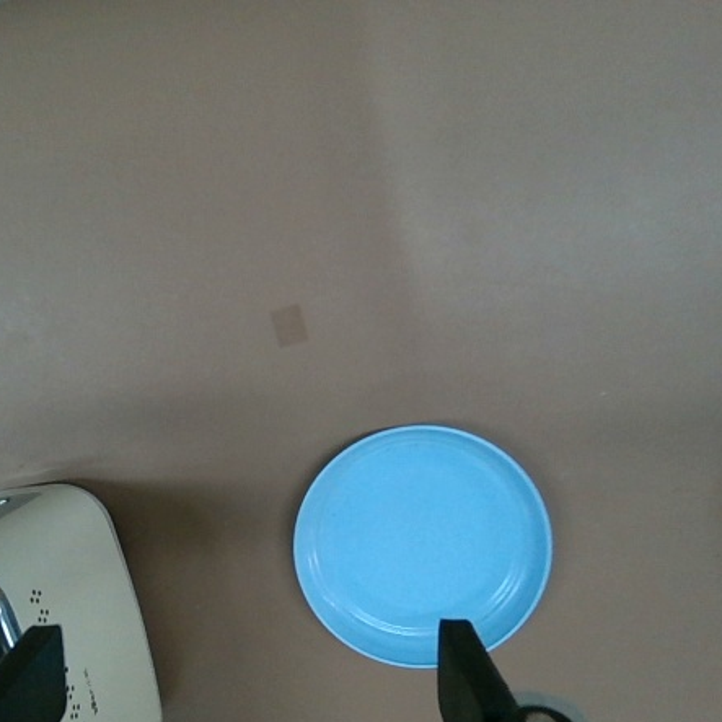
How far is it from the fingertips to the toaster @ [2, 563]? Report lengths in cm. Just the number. 27.0
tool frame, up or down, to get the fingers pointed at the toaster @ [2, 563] down
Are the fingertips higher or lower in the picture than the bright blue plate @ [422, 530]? lower
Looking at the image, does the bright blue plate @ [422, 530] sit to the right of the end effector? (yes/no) yes
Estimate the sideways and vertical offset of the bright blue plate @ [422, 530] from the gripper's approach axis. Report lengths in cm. right 11.1 and down 7.3
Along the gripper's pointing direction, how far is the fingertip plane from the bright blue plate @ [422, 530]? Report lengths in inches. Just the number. 13.1
